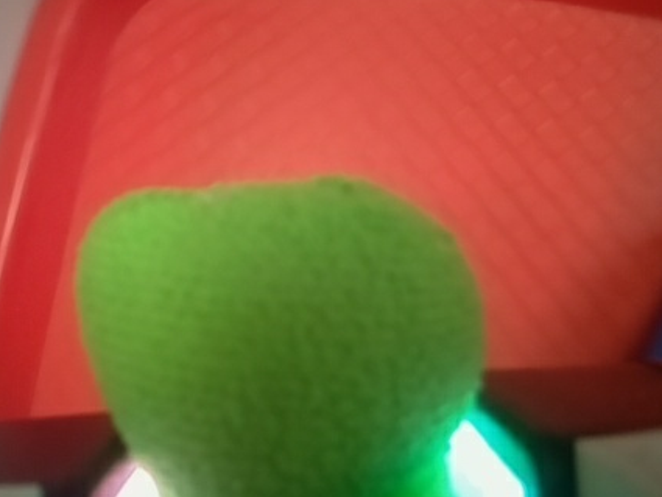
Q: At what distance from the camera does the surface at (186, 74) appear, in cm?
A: 14 cm
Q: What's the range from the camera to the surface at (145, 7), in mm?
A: 144 mm
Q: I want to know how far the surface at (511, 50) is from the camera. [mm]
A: 147 mm
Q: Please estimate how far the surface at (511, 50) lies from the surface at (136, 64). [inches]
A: 4 in
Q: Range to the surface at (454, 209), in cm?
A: 14 cm
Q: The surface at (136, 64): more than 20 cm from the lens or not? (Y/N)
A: N
